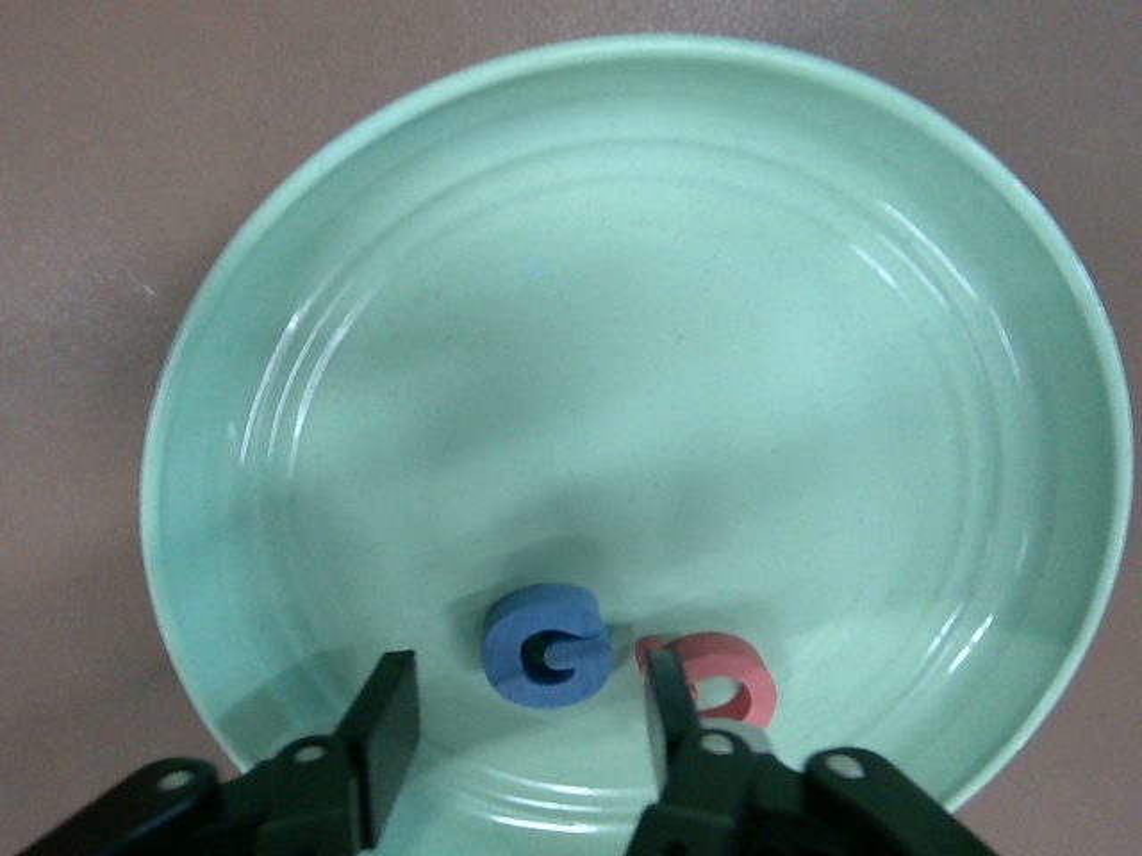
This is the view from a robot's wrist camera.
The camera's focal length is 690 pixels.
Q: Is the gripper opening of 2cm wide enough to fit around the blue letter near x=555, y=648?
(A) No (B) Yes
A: A
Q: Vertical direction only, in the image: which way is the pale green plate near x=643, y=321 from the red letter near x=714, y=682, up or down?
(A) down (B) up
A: B
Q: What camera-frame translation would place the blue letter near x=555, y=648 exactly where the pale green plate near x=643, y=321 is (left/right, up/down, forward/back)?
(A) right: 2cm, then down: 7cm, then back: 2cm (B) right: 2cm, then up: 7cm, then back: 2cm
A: B
